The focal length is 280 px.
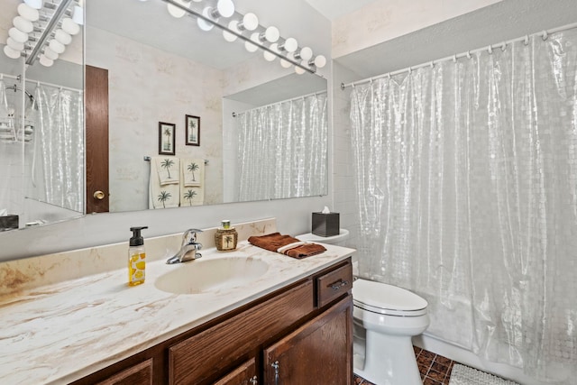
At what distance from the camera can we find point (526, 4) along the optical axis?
1420 mm

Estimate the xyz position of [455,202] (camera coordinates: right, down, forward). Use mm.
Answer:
(1037, 61, 1713)

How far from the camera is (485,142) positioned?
1.60m

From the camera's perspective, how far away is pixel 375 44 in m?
1.85

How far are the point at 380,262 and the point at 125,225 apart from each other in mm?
1656

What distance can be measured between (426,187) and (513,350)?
3.27 ft

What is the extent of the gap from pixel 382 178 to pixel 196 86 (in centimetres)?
140

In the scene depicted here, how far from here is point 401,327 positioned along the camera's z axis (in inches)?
57.0

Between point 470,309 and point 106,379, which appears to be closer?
point 106,379

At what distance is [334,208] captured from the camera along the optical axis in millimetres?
2053

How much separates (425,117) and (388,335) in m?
1.37

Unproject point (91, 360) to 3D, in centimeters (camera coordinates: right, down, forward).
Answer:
(-34, 29, 47)

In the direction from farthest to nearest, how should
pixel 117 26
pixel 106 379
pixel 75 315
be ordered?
pixel 117 26 → pixel 75 315 → pixel 106 379

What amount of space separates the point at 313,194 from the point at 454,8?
133 centimetres

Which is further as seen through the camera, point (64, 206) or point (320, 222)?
point (320, 222)

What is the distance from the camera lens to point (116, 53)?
101 cm

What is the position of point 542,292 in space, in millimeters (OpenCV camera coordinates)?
(1303, 514, 1418)

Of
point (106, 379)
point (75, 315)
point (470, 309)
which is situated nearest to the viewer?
point (106, 379)

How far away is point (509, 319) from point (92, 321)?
1.93 m

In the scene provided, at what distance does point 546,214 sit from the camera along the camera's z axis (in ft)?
4.58

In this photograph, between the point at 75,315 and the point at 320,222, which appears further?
the point at 320,222

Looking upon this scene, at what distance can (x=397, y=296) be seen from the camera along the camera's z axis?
5.46 ft

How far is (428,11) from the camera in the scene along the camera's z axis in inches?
64.4
